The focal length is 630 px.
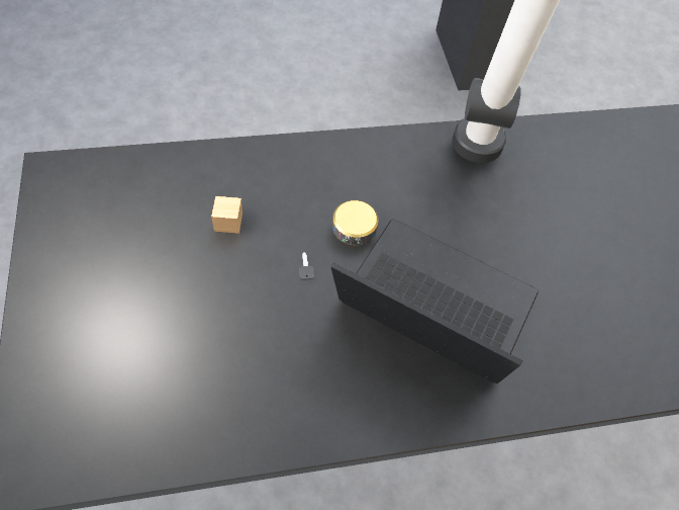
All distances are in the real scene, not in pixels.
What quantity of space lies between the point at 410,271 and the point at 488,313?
15.6 centimetres

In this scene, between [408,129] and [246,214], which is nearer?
[246,214]

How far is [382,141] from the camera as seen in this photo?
132.4cm

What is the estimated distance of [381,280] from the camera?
1126mm

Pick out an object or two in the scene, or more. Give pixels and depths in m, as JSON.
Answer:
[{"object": "key", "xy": [306, 269], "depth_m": 1.139}, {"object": "can", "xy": [355, 223], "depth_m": 1.163}, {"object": "block", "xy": [226, 215], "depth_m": 1.140}]

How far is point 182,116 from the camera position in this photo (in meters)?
2.57

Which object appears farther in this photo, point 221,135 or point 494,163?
point 221,135

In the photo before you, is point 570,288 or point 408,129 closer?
point 570,288

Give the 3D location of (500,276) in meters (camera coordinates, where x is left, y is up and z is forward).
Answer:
(-0.296, -0.040, 1.148)

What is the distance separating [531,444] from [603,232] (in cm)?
94.7

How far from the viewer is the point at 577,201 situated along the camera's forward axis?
4.168ft

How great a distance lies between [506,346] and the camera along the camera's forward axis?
1.07 meters

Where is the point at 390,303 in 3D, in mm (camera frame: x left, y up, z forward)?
(-76, -72, 936)

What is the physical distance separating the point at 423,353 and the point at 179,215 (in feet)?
1.72

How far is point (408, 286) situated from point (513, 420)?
11.24 inches

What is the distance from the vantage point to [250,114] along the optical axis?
102.39 inches

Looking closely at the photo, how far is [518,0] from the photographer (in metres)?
0.97

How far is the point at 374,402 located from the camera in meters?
1.02
